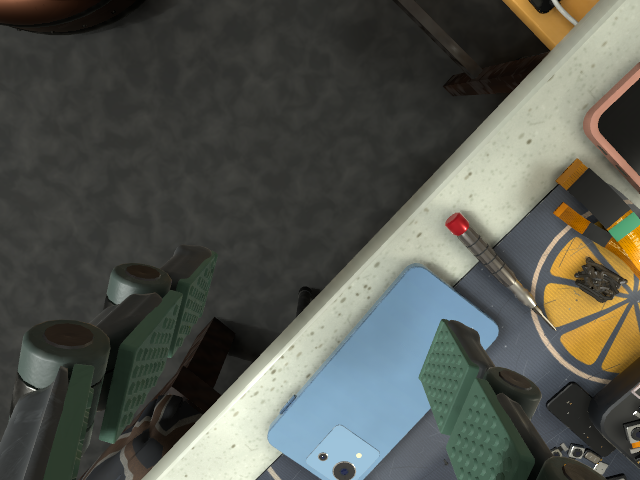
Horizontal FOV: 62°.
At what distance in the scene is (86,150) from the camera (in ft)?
3.506

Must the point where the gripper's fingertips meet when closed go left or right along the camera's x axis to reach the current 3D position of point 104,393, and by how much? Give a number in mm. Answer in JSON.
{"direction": "left", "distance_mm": 49}

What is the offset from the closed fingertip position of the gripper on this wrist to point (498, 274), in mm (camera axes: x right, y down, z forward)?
(113, -10, 166)

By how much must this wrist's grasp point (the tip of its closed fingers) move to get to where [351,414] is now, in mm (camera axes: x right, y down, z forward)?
(21, 88, 195)

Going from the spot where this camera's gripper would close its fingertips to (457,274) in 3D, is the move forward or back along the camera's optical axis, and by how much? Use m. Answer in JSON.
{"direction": "forward", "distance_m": 0.180}

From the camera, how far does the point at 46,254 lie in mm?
1125

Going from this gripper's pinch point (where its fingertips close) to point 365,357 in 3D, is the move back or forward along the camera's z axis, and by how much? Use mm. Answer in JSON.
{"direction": "forward", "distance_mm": 184}

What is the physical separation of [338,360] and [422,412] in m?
0.069

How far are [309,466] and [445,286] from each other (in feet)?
0.528

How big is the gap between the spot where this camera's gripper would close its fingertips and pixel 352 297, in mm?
187

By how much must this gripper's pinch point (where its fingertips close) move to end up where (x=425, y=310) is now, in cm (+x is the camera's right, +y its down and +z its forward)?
(6.8, 1.4, 17.5)

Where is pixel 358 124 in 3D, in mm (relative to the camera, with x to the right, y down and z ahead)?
(76, -229, 1047)

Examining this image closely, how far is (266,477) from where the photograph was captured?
0.386 meters

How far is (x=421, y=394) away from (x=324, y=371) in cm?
6.8

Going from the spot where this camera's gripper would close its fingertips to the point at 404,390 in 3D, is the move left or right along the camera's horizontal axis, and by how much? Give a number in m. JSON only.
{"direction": "right", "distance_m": 0.057}

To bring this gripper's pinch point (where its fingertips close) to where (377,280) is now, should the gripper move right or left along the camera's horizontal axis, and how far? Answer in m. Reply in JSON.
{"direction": "right", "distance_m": 0.038}

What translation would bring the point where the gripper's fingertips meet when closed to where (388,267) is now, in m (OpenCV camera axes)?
(0.045, -0.013, 0.180)

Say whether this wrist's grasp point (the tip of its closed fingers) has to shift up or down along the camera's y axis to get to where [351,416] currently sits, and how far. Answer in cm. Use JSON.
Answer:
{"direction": "down", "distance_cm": 9.0}

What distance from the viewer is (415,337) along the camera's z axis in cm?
34.7

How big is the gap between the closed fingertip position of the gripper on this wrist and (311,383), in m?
0.201
